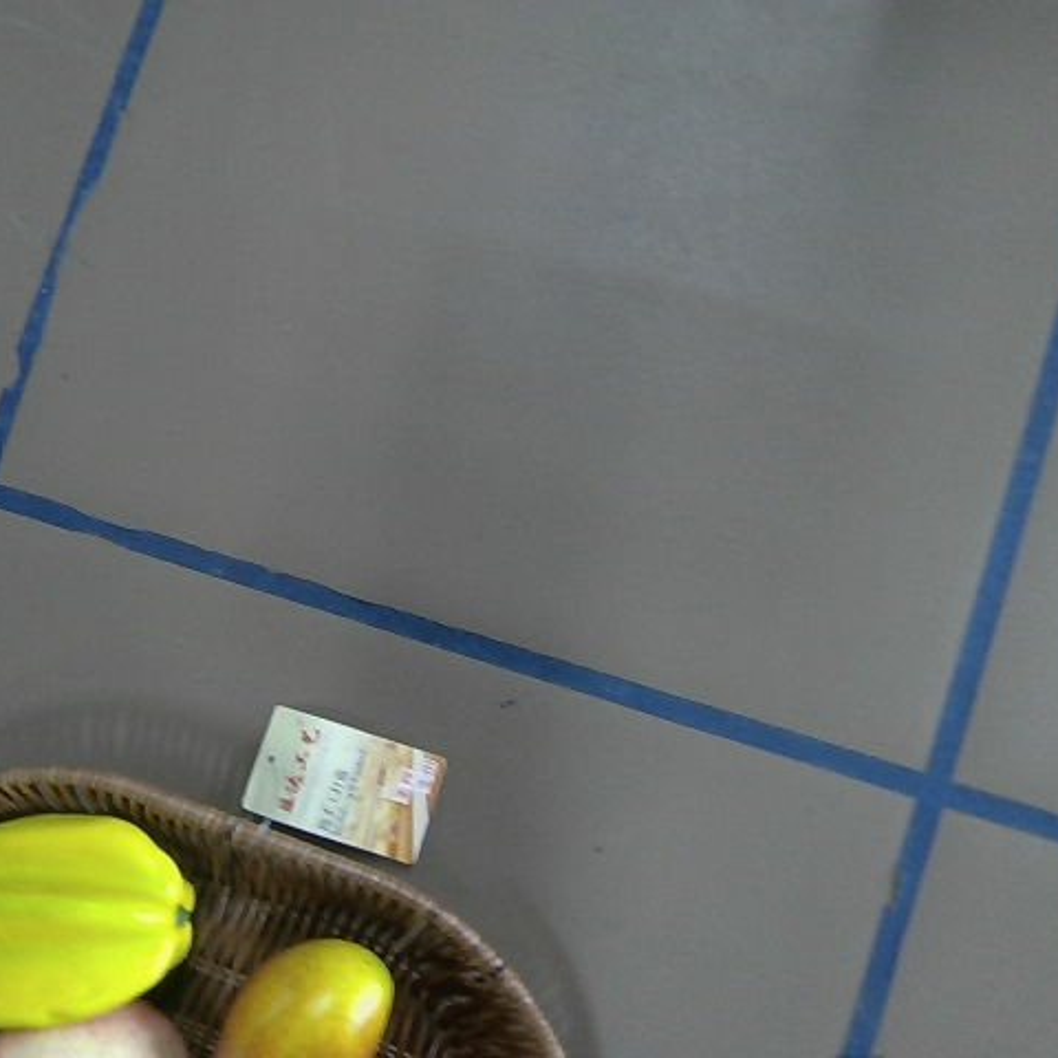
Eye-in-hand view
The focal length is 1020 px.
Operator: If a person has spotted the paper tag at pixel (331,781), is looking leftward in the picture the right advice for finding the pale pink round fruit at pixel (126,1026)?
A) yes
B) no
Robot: A)
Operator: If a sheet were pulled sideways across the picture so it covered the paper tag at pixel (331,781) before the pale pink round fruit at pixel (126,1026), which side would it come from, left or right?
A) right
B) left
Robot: A)
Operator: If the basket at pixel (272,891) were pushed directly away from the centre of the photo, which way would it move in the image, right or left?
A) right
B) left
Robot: B)
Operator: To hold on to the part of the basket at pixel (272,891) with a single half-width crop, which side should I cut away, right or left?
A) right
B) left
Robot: A)
